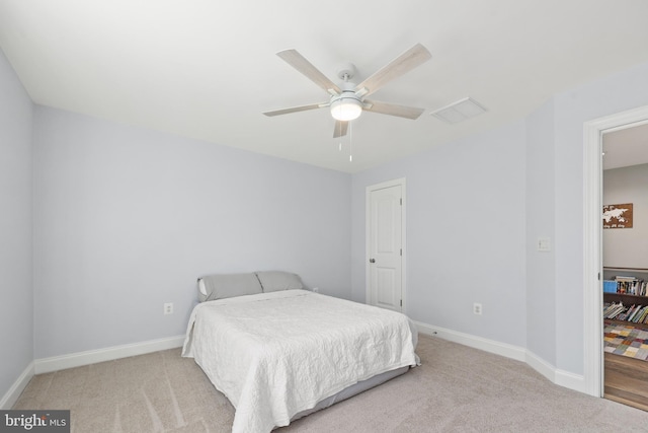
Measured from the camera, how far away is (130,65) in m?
2.09

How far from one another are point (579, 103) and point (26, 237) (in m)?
4.56

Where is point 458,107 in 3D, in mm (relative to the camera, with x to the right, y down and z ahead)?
(1196, -966, 2691)

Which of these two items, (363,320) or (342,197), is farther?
(342,197)

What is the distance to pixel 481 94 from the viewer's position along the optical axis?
8.19 ft

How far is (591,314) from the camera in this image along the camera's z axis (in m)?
2.26

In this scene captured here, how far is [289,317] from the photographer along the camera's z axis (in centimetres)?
261

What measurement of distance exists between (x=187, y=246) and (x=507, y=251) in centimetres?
344

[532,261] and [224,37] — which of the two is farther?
[532,261]

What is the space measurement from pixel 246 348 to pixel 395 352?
1.23 metres

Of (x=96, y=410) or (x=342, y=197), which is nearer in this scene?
(x=96, y=410)

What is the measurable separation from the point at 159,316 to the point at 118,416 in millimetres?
1301

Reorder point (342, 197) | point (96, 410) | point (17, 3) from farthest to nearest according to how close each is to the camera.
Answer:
point (342, 197) > point (96, 410) > point (17, 3)

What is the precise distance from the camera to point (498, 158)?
3.18 meters

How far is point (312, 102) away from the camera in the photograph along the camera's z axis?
2.64 meters

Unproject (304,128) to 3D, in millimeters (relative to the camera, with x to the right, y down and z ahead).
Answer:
(-207, -924, 3166)

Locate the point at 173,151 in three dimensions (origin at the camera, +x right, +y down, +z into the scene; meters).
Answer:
(-1.69, -0.73, 3.38)

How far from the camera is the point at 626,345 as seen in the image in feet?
10.5

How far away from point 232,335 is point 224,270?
1600 millimetres

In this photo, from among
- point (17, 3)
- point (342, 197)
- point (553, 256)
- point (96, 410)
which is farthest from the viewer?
point (342, 197)

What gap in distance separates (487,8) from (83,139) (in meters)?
3.45

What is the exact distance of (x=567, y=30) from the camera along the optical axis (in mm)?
1741

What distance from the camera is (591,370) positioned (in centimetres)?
224
